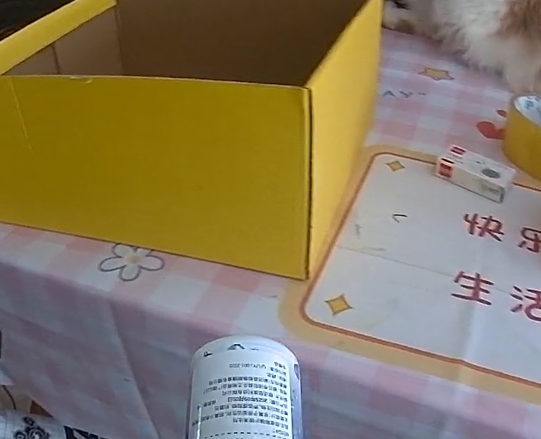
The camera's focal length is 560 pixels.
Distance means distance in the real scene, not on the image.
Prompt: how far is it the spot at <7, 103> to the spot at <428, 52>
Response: 46.9 cm.

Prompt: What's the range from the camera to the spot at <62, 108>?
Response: 29.6 cm.

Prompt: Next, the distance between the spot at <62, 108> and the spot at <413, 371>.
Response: 23.1 cm.

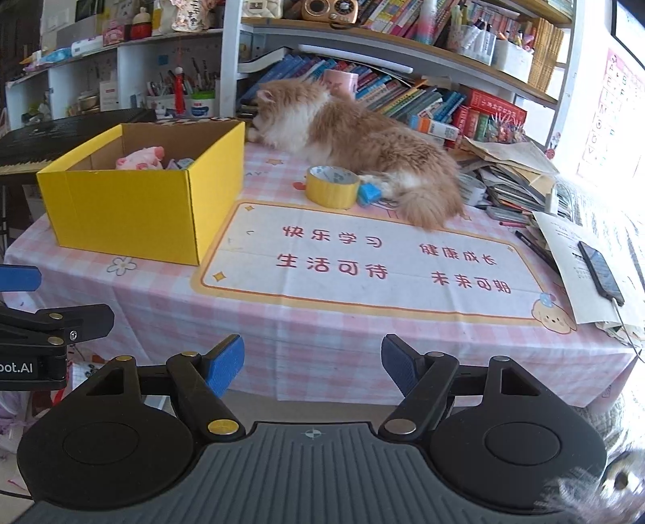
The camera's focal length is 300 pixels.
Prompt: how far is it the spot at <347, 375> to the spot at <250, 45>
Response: 97.9 cm.

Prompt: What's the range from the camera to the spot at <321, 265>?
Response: 35.4 cm.

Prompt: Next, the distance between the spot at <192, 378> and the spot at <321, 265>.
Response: 28.5 cm.

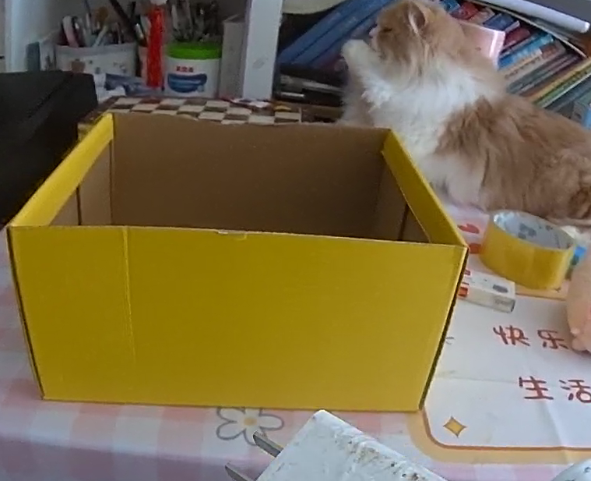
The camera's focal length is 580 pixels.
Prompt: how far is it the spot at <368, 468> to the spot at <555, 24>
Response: 86.2 cm.

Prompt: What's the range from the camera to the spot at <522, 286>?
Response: 49.8 cm.

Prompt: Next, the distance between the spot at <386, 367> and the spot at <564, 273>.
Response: 27.5 cm.

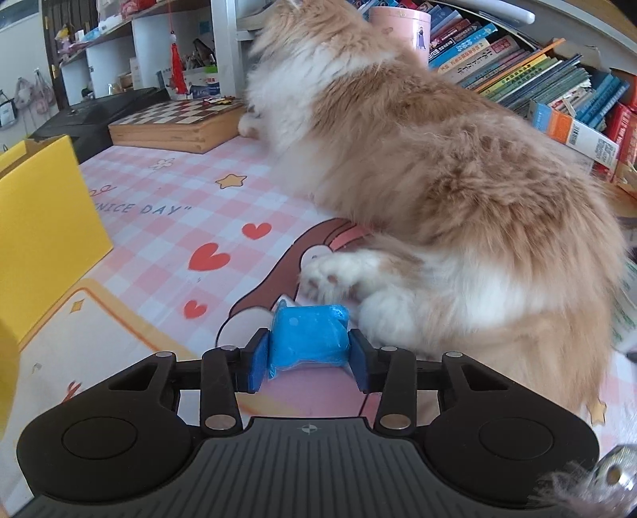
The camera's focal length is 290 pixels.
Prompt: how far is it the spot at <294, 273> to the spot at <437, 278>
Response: 9.7 cm.

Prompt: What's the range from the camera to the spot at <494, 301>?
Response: 13.5 cm.

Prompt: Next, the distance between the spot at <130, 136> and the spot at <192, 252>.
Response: 36.0 cm.

